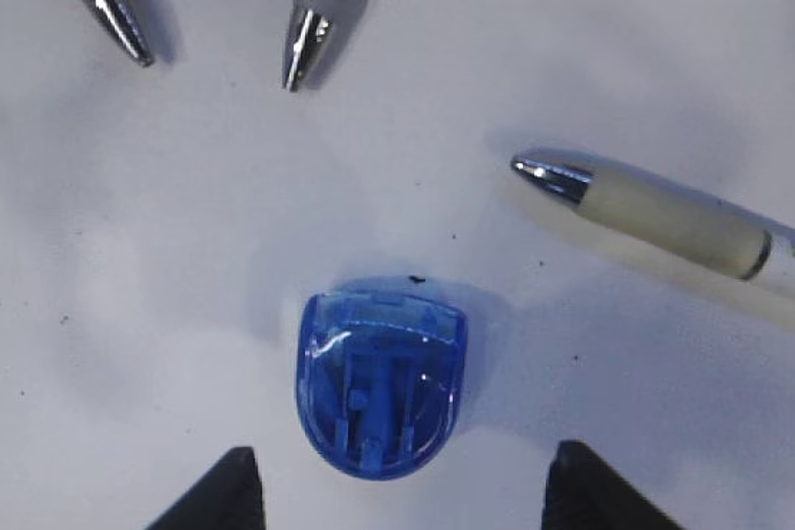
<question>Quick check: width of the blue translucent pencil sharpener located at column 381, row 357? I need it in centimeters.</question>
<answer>Around 3.6 centimeters across.</answer>
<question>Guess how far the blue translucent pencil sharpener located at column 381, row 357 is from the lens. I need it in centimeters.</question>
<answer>It's about 15.2 centimeters away.</answer>
